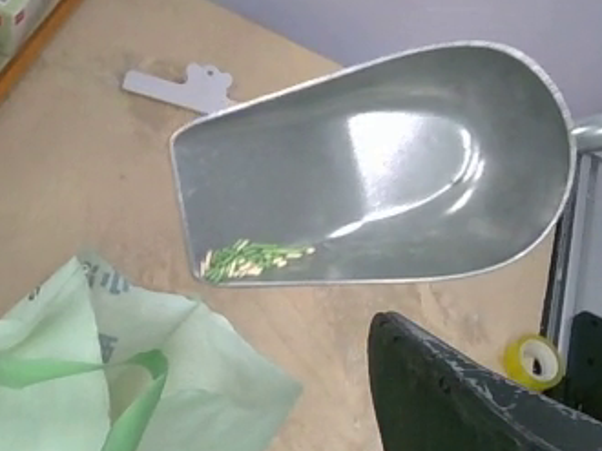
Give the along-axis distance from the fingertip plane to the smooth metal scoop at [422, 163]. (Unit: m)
0.106
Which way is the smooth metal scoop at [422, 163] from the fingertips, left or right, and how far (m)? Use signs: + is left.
-0.087
